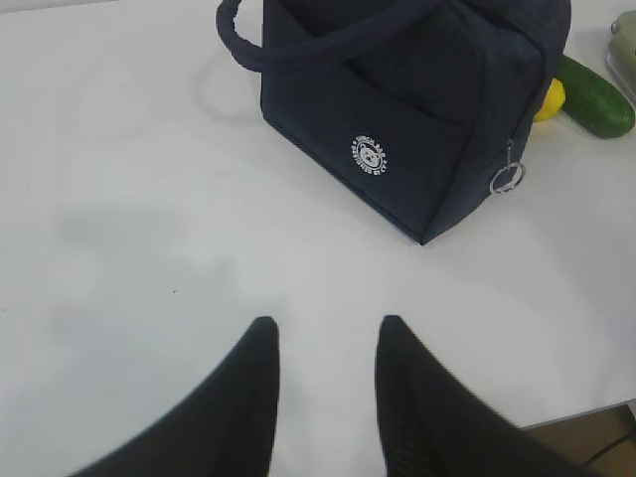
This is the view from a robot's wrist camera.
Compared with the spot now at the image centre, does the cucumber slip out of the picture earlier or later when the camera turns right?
later
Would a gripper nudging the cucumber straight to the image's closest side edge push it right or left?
right
